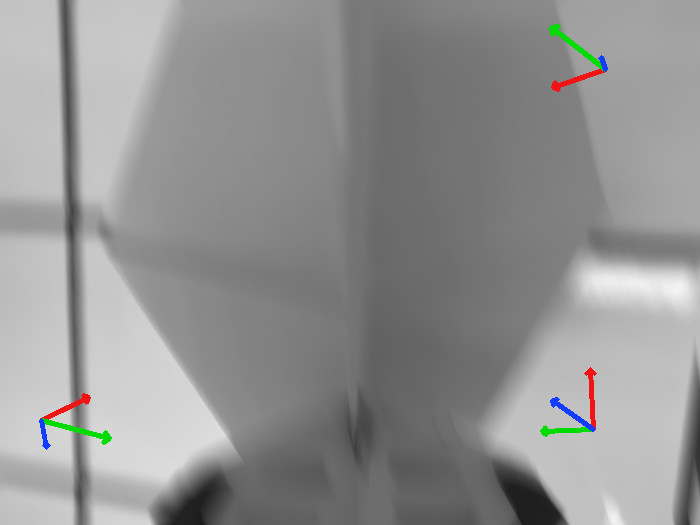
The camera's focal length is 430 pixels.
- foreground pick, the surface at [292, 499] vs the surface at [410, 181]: The surface at [292, 499]
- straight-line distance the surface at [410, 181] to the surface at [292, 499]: 73 millimeters
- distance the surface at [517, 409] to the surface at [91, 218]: 153 millimeters
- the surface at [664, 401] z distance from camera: 119 millimeters
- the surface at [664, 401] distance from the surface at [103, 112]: 194 millimeters
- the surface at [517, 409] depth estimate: 127 millimeters
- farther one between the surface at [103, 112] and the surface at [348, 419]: The surface at [103, 112]
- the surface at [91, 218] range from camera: 149 millimeters
